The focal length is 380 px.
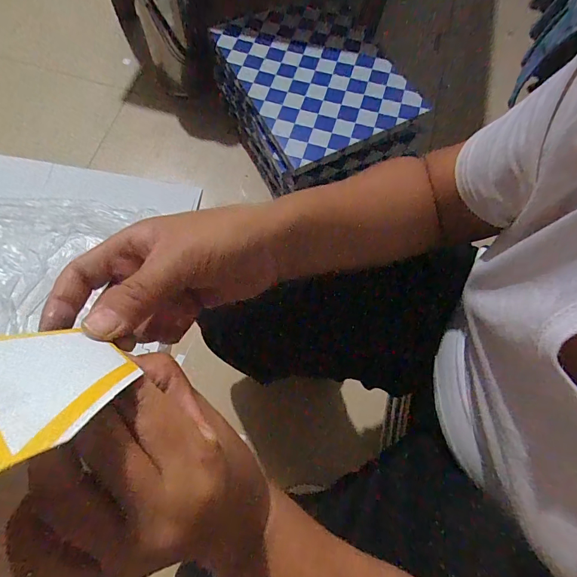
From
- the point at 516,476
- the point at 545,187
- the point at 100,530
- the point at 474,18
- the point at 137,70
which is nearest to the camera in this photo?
the point at 100,530

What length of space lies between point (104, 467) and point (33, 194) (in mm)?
901

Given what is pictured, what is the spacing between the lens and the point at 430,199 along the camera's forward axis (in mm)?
340

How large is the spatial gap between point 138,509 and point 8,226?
2.947 ft

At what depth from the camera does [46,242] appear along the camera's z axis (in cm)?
81.6

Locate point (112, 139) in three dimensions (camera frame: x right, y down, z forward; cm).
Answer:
(-44.4, -37.7, 93.4)

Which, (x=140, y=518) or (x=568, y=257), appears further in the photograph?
(x=568, y=257)

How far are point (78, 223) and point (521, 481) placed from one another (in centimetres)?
87.7

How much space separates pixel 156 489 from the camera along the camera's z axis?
0.501 ft

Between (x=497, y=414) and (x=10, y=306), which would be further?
(x=10, y=306)

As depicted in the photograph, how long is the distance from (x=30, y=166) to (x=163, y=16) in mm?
461

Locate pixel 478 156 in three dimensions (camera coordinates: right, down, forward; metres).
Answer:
(0.141, -0.099, 0.286)

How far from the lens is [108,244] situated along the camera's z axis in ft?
0.743

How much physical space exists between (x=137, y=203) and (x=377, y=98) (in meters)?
0.564

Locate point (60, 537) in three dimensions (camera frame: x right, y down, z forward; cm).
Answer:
(-8.3, 8.9, 14.1)

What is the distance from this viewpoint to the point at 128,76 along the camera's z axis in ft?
3.357

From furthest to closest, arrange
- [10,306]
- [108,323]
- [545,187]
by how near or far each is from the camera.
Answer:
[10,306]
[545,187]
[108,323]

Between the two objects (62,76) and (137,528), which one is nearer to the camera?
(137,528)

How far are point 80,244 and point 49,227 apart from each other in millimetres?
88

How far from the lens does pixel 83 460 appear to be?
144mm

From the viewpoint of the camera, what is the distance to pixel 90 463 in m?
0.145

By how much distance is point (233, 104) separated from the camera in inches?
34.50

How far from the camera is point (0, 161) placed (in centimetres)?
87.0
